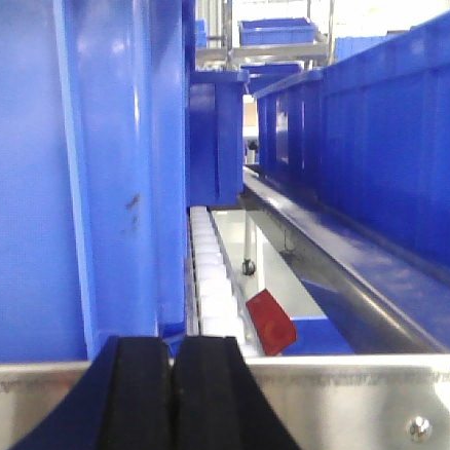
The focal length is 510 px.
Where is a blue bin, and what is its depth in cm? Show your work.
Pixel: (216, 91)
Edges: (216, 205), (218, 72)
Apparent size = √((218 − 216)² + (205 − 72)²) = 133 px
Real size ≈ 17.1 cm
Distance from the camera = focal length × real size ÷ apparent size = 510 × 17.1 ÷ 133 = 65.6 cm
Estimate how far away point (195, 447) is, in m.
0.074
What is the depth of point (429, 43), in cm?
33.3
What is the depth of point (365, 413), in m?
0.202
